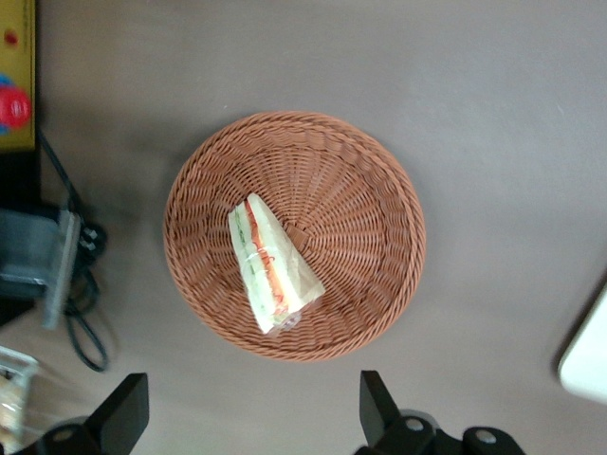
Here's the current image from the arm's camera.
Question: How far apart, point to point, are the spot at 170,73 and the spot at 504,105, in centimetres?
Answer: 36.9 centimetres

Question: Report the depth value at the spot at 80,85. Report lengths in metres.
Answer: 0.426 metres

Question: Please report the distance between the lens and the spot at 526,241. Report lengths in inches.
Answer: 17.0 inches

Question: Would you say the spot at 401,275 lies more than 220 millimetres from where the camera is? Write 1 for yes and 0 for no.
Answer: 1

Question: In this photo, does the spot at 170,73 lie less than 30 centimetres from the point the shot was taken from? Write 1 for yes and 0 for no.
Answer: 0

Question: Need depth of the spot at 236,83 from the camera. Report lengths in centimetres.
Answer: 41.0 centimetres

